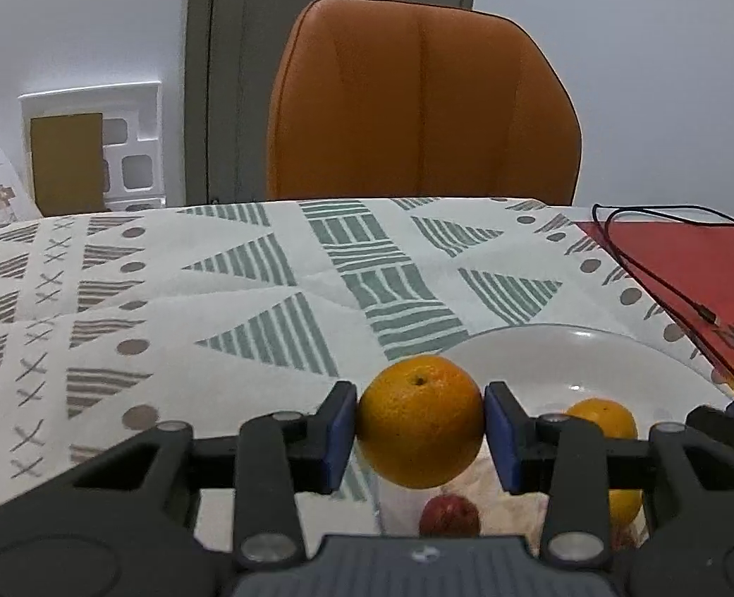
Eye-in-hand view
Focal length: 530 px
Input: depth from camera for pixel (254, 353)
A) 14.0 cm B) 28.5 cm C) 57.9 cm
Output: B
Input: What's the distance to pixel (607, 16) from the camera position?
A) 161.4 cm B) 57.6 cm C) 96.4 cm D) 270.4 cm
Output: C
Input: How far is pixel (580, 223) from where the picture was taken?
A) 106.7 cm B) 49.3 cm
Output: B
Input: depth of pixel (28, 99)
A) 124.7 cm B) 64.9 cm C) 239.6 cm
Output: A
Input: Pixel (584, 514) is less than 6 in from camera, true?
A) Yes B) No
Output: A
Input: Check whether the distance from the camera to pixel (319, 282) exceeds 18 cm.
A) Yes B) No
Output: A
